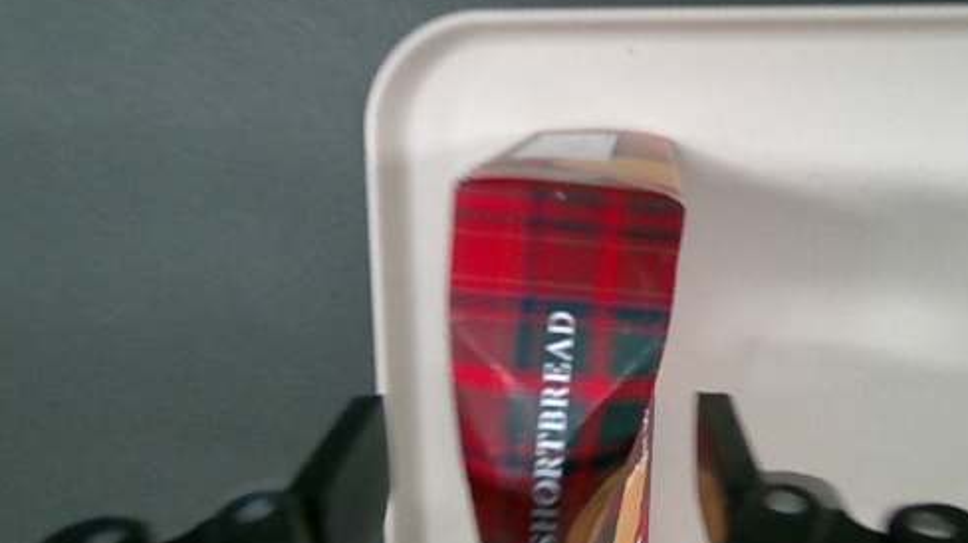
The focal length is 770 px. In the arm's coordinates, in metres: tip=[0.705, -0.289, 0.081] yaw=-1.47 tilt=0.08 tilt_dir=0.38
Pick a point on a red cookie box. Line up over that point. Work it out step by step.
Red cookie box: at (560, 339)
Going straight down, the gripper lands at: (533, 416)
Offset right in the picture ~ 0.008 m
Offset up in the picture ~ 0.028 m
Picture right, in the arm's axes = (cos(yaw), sin(yaw)) = (cos(-1.47), sin(-1.47)) = (0.101, -0.995)
Picture up, in the arm's axes = (-sin(yaw), cos(yaw)) = (0.995, 0.101)
Move = offset right * picture right + offset up * picture up = 0.008 * (0.101, -0.995) + 0.028 * (0.995, 0.101) = (0.029, -0.005) m
Goal = tip + move = (0.705, -0.289) + (0.029, -0.005) = (0.734, -0.294) m
Distance to move = sqrt(0.029**2 + (-0.005)**2) = 0.029 m
Lined up before moving (within 0.02 m)? 0.029 >= 0.02, so no
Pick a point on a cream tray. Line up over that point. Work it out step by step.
Cream tray: at (943, 278)
Going straight down, the gripper lands at: (533, 416)
Offset right in the picture ~ 0.115 m
Offset up in the picture ~ 0.014 m
Picture right, in the arm's axes = (cos(yaw), sin(yaw)) = (cos(-1.47), sin(-1.47)) = (0.101, -0.995)
Picture up, in the arm's axes = (-sin(yaw), cos(yaw)) = (0.995, 0.101)
Move = offset right * picture right + offset up * picture up = 0.115 * (0.101, -0.995) + 0.014 * (0.995, 0.101) = (0.026, -0.113) m
Goal = tip + move = (0.705, -0.289) + (0.026, -0.113) = (0.731, -0.402) m
Distance to move = sqrt(0.026**2 + (-0.113)**2) = 0.116 m
Lined up before moving (within 0.02 m)? 0.116 >= 0.02, so no
